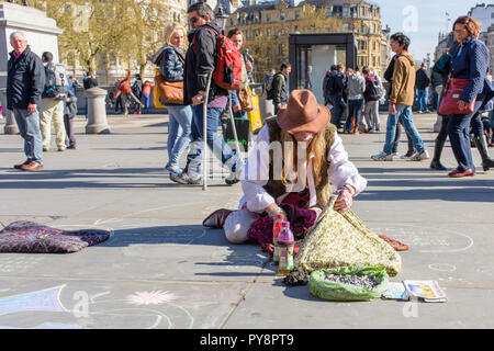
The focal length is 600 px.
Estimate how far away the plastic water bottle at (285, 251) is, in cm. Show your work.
Endpoints: (286, 221), (286, 275)
Actual span: about 33.8 cm
Span in the image = 275 - 221 = 54 px
Depth = focal length * actual span / span in the image = 600 * 33.8 / 54 = 375.6 cm
